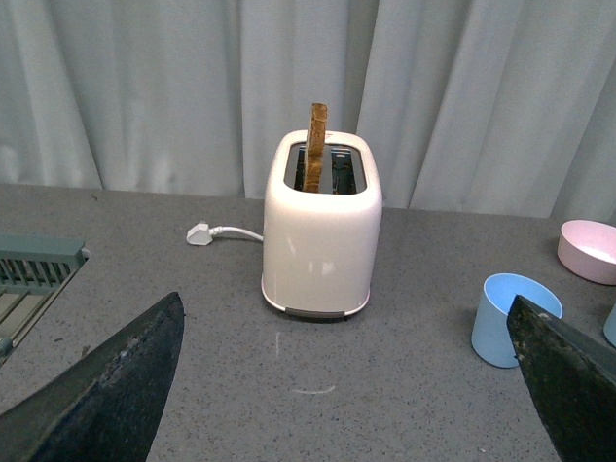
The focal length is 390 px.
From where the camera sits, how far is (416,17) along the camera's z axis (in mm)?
559

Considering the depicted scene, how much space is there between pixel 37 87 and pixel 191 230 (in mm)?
346

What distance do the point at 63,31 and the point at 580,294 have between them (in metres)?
0.86

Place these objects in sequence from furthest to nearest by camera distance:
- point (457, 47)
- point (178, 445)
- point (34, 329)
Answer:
point (457, 47)
point (34, 329)
point (178, 445)

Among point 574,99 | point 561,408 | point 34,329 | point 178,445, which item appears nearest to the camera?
point 561,408

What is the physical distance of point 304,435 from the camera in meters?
0.35

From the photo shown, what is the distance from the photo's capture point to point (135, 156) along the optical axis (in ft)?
2.30

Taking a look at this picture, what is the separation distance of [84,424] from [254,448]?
0.32 m

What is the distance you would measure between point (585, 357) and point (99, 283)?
54.9cm

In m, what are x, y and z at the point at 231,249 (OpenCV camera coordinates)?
(-0.116, 0.028, 0.586)

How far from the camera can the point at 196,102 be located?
2.097ft

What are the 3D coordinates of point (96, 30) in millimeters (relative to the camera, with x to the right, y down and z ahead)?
(-323, -306, 591)

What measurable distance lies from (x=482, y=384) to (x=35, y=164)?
31.70 inches

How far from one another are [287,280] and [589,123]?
582 millimetres

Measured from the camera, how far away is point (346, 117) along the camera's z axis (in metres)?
0.66

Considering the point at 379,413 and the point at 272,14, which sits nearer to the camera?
the point at 379,413

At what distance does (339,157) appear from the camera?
518 mm

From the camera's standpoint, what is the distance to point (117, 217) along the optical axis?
0.65 metres

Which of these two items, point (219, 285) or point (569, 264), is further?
point (569, 264)

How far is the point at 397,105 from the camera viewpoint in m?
0.62

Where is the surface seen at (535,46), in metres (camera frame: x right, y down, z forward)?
(0.334, -0.272, 0.570)

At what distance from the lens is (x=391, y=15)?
0.55 m

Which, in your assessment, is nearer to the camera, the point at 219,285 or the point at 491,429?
the point at 491,429
